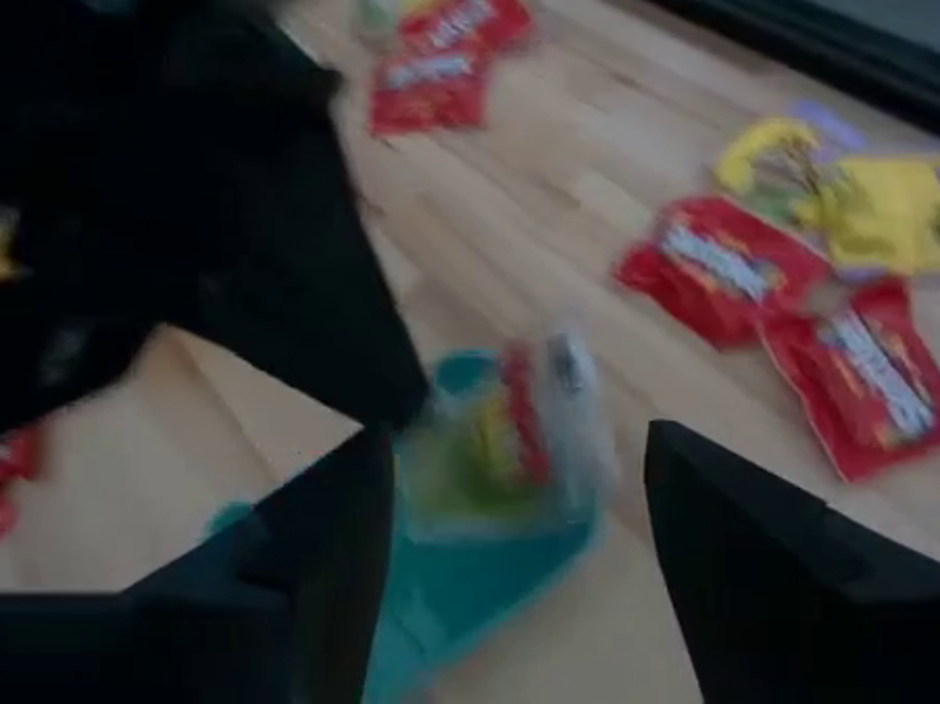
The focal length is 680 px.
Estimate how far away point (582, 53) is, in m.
0.456
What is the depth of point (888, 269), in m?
0.329
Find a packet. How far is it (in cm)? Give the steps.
Pixel: (853, 359)
Endpoints: (834, 314), (907, 459)
Apparent size = √((907 − 834)² + (459 − 314)²) = 162 px
Actual size ≈ 6.8 cm
Distance from the camera = focal length × actual size ÷ apparent size = 680 × 6.8 ÷ 162 = 28.5 cm
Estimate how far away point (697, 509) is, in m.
0.083
